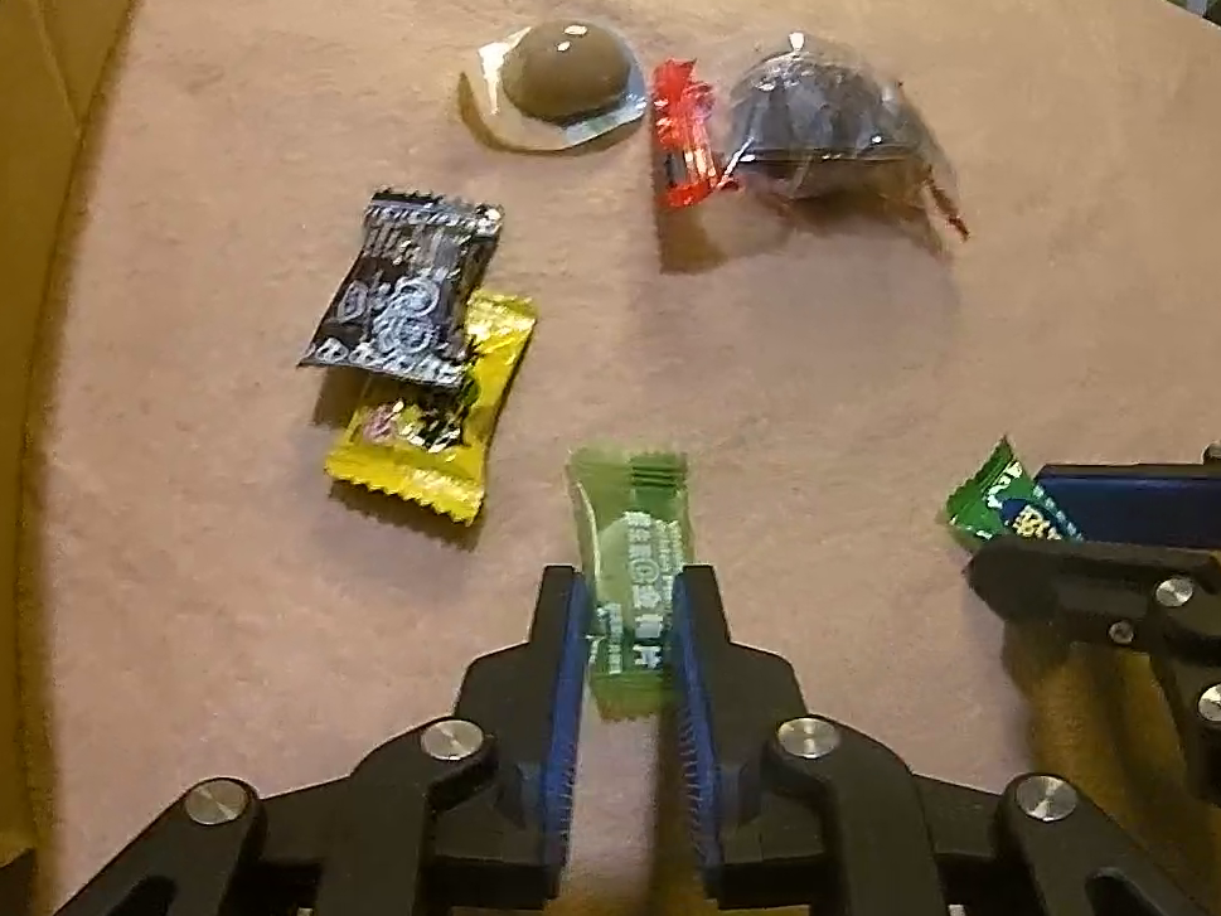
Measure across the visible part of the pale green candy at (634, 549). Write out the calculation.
True size: about 4.7 cm
Edge pixels: (625, 453), (650, 714)
Apparent size = sqrt((650 - 625)^2 + (714 - 453)^2) = 262 px
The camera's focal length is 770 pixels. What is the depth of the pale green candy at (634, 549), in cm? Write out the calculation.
Distance = focal length * true size / apparent size = 770 * 4.7 / 262 = 13.8 cm
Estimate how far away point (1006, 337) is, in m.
0.179
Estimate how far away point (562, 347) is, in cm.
15.0
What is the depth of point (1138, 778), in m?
0.139
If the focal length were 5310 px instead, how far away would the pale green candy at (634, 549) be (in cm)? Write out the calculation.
Distance = focal length * true size / apparent size = 5310 * 4.7 / 262 = 95.3 cm
